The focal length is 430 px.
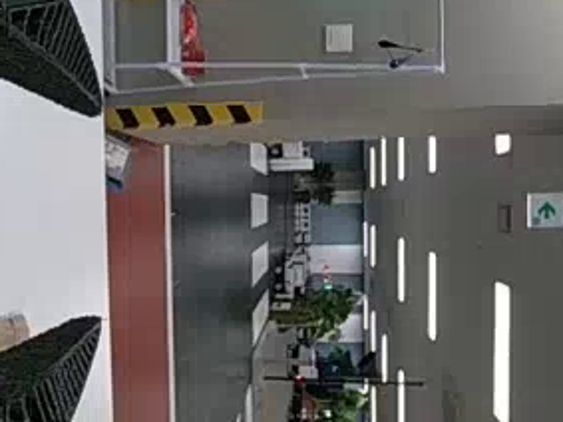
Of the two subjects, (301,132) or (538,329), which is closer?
(301,132)

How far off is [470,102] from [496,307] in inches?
107.42

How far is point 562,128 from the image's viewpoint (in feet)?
7.955

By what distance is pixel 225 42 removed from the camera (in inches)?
80.38

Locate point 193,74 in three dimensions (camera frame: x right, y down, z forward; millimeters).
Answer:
(-386, -599, 1886)

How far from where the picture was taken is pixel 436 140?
6095 millimetres

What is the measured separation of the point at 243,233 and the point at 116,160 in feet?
13.109

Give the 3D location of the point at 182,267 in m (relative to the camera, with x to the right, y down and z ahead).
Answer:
(-0.781, 0.444, 3.350)

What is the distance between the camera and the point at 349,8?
1.988 metres

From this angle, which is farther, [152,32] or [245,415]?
[245,415]

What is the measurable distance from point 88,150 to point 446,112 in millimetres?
1889

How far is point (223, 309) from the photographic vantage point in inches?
186.67

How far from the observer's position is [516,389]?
11.804 ft

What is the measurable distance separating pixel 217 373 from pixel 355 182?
7576 millimetres

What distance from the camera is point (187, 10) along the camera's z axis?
1829 millimetres

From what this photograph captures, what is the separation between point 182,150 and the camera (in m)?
3.364

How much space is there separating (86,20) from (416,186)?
23.767ft

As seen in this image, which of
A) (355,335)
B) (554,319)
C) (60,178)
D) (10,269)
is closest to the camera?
(10,269)

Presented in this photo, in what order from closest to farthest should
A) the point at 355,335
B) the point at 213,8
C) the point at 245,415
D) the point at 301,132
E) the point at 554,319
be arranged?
the point at 213,8, the point at 301,132, the point at 554,319, the point at 245,415, the point at 355,335

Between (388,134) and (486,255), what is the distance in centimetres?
232.2

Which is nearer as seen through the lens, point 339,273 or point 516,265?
point 516,265

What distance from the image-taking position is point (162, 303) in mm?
2912

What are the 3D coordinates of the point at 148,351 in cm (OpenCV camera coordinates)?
(-84.1, 88.4, 267.4)
